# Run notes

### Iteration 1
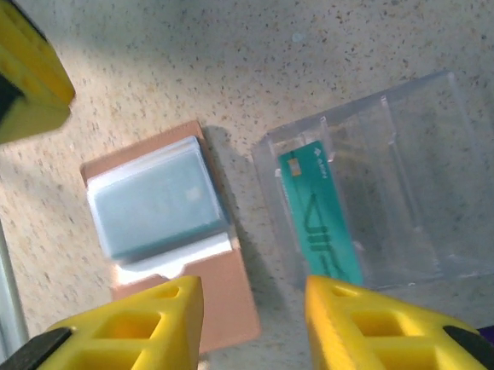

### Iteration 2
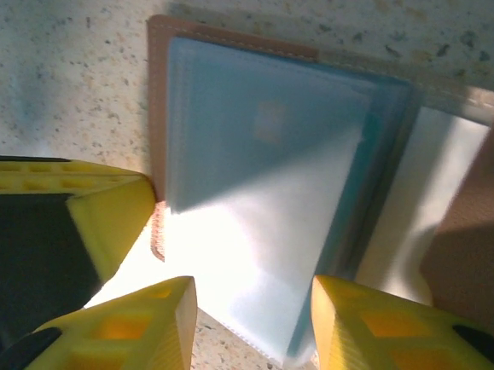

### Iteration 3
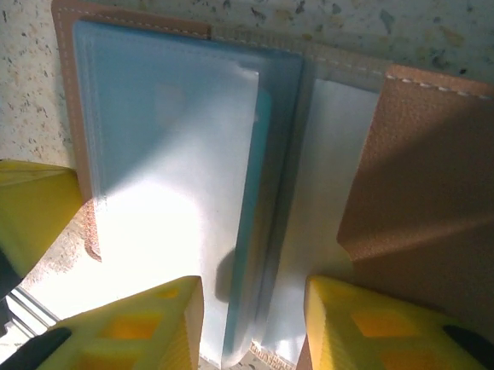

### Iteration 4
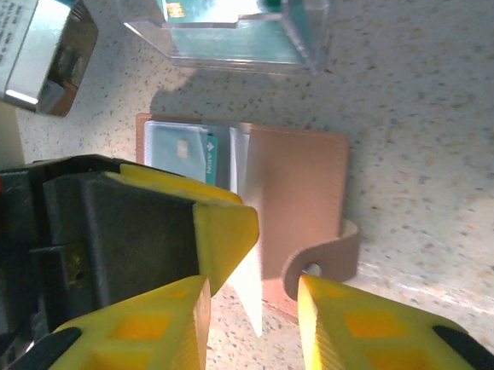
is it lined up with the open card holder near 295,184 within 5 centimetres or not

yes

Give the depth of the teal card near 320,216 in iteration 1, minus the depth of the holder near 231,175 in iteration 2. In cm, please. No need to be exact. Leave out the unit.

10

